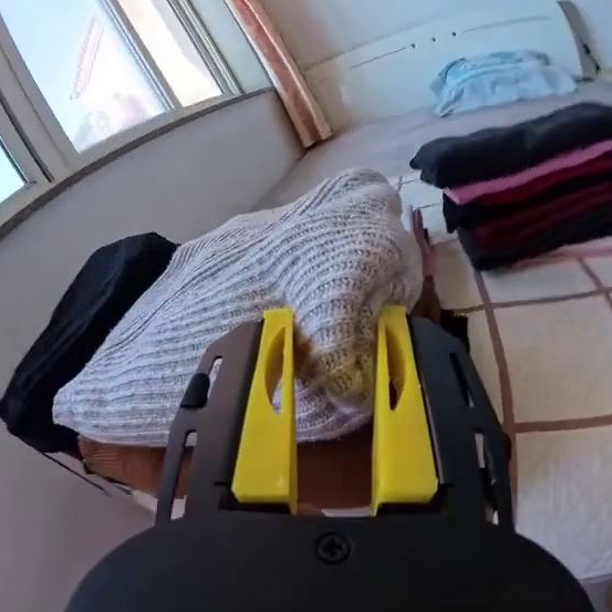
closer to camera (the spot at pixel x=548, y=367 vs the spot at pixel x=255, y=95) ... spot at pixel x=548, y=367
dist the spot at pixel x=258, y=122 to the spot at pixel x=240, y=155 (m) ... 0.36
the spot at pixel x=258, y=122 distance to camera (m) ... 1.70
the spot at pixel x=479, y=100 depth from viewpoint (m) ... 1.36
